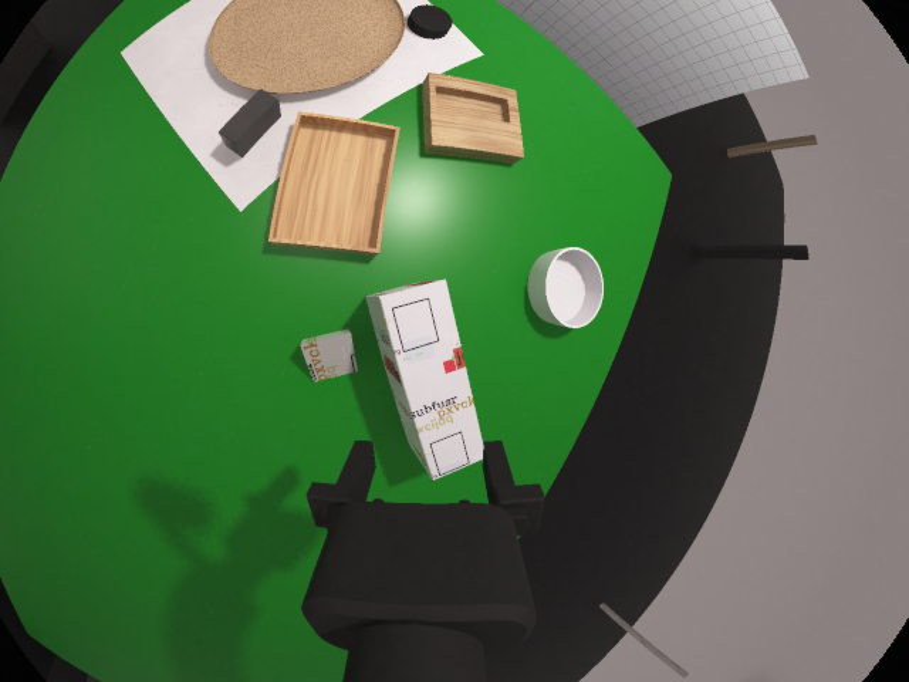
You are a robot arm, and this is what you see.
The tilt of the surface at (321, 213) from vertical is 90°.
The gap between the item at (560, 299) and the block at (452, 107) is 5 inches.
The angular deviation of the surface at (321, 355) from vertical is 50°.
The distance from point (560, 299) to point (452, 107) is 11 inches.
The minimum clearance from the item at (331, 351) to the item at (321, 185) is 3 inches.
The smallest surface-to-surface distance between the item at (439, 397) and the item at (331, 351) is 1 inch.
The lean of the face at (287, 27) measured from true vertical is 90°.
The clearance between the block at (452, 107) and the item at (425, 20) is 3 inches.
